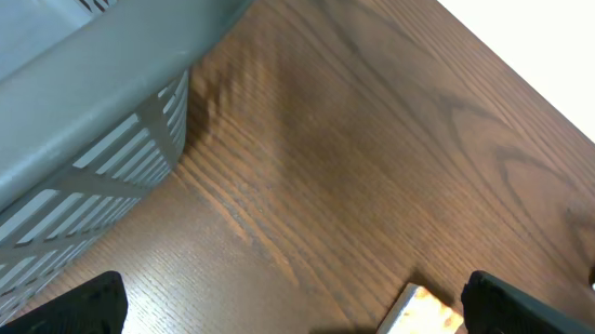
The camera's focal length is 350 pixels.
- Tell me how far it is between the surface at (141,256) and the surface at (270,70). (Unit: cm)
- ~21.9 cm
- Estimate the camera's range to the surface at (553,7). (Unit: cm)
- I'd say 34.6 cm.
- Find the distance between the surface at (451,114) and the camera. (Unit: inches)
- Around 15.6 in.
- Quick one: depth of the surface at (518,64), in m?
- 0.418 m, roughly.
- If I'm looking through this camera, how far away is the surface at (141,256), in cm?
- The depth is 30.9 cm.
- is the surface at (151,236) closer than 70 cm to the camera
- yes
